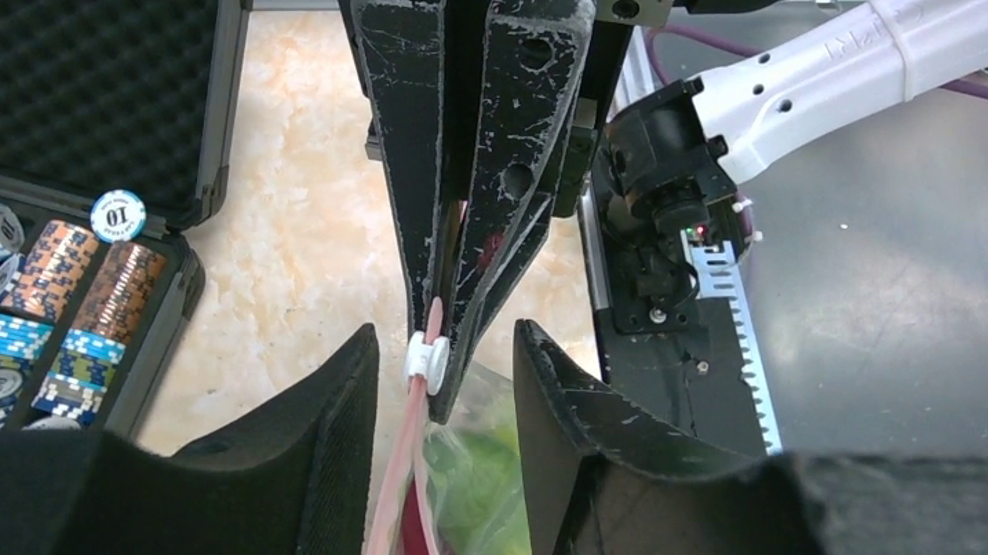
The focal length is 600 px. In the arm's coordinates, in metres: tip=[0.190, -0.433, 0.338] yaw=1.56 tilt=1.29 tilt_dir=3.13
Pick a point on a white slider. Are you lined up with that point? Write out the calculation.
White slider: at (425, 364)
Going straight down, the gripper lands at: (447, 355)
Error right in the image: about -0.007 m
Error up in the image: about -0.002 m
Image right, in the arm's axes = (cos(yaw), sin(yaw)) = (cos(1.56), sin(1.56)) = (0.011, 1.000)
Image up, in the arm's axes = (-sin(yaw), cos(yaw)) = (-1.000, 0.011)
Move = error right * image right + error up * image up = -0.007 * (0.011, 1.000) + (-0.002) * (-1.000, 0.011) = (0.002, -0.007) m
Goal = tip + move = (0.190, -0.433) + (0.002, -0.007) = (0.192, -0.440) m
Length of the move = sqrt(0.002^2 + (-0.007)^2) = 0.007 m
Lined up (within 0.02 m)? 0.007 < 0.02, so yes
